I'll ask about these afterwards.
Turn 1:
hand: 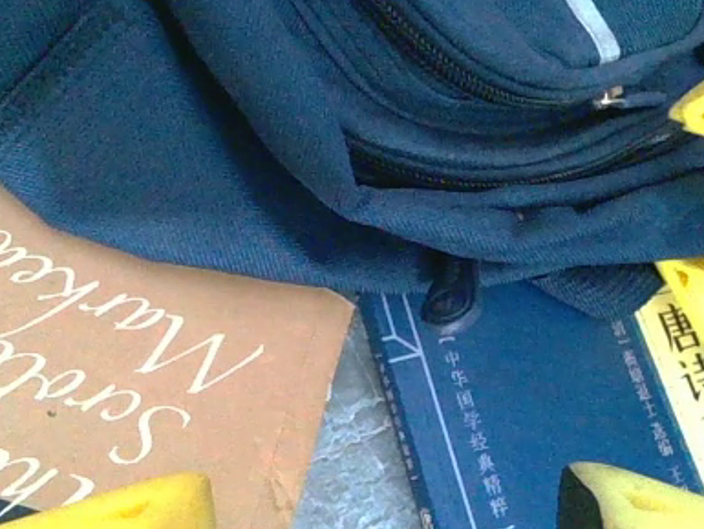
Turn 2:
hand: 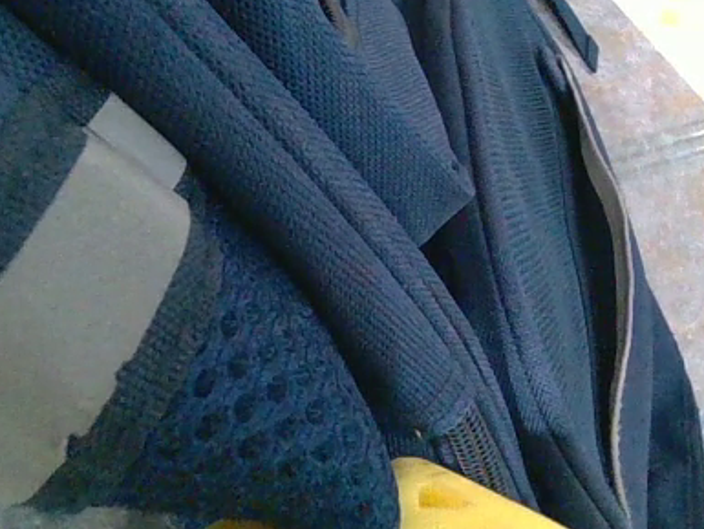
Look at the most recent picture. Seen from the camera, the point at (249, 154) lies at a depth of 77 millimetres.
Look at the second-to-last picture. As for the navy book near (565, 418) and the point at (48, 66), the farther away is the navy book near (565, 418).
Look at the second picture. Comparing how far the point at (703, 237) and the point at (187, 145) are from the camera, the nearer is the point at (187, 145).
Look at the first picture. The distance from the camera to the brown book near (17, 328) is 136 millimetres.
